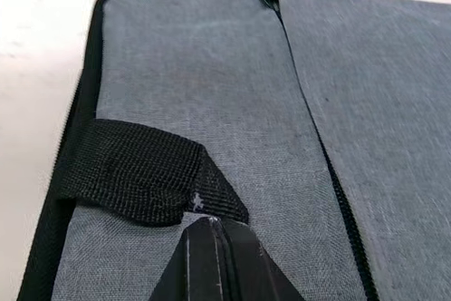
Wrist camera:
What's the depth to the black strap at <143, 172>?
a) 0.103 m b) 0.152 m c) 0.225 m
a
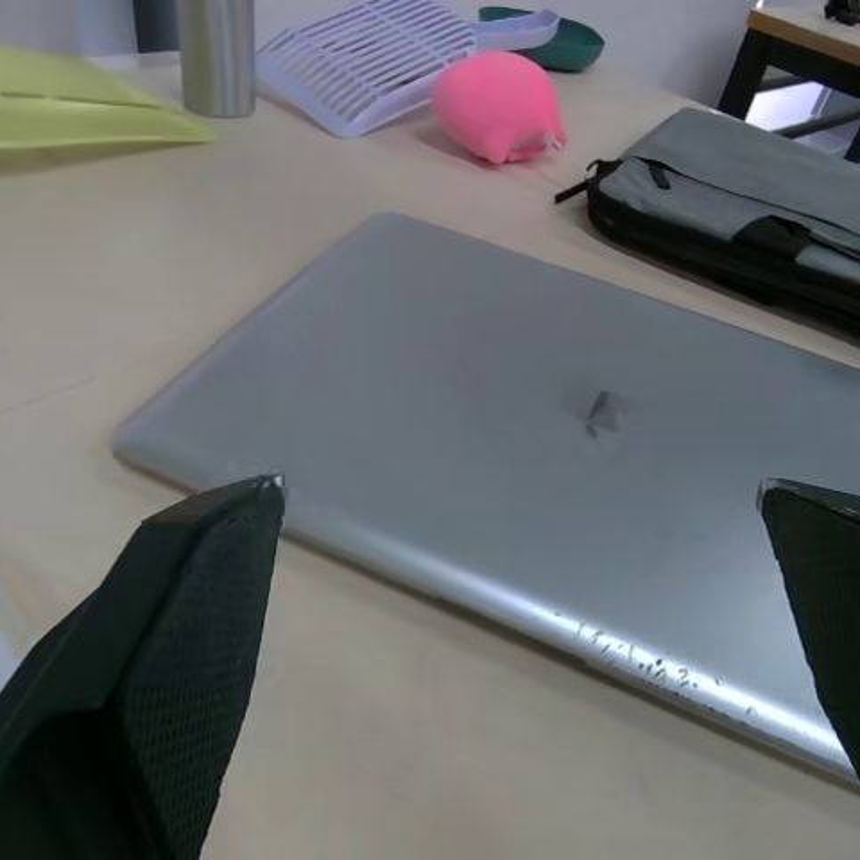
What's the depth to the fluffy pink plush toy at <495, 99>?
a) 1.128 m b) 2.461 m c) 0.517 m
c
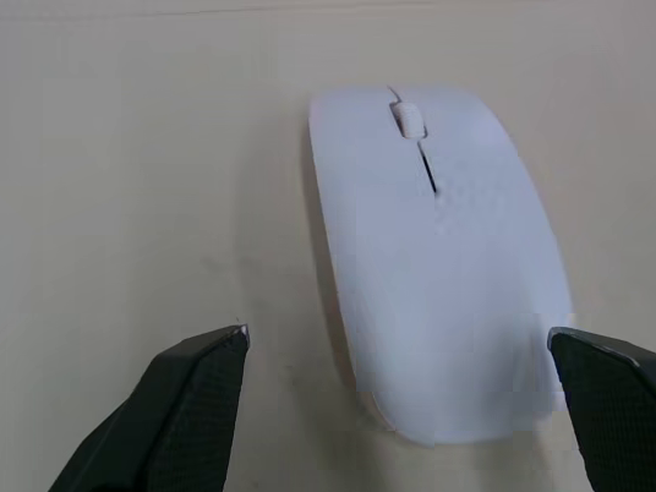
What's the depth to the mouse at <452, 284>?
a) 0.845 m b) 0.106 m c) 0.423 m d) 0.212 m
b
